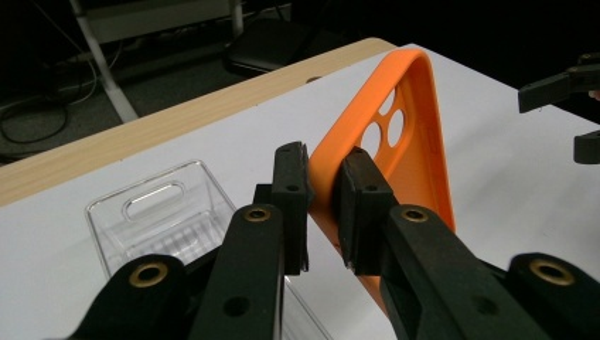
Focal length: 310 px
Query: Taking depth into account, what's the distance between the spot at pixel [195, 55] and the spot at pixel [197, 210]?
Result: 180.4 centimeters
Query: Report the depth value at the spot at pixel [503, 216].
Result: Roughly 34.6 centimeters.
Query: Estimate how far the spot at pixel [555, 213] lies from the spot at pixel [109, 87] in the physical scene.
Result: Close to 176.4 centimeters.
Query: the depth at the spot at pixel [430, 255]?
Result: Approximately 6.0 centimeters.
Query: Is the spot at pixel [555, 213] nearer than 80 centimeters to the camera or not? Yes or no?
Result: Yes.
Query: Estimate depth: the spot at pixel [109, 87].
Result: It's roughly 151.7 centimeters from the lens.
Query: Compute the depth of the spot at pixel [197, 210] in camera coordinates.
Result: Looks like 32.5 centimeters.
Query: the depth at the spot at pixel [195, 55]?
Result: Maybe 188.1 centimeters.
